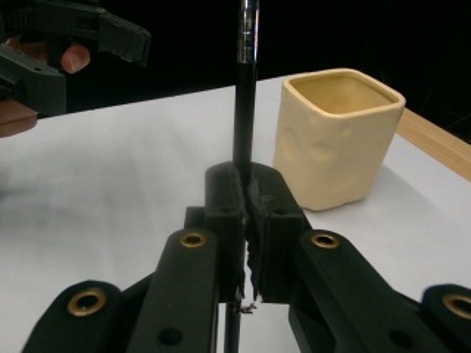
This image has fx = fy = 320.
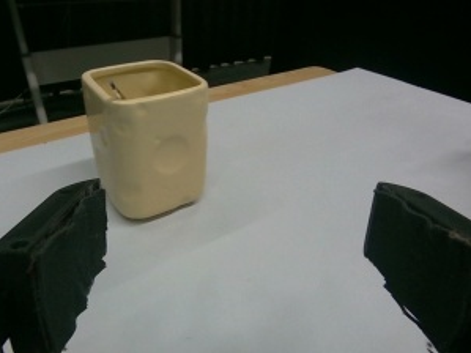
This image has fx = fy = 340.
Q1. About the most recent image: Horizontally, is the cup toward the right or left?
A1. left

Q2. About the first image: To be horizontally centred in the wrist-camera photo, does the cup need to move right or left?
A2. left

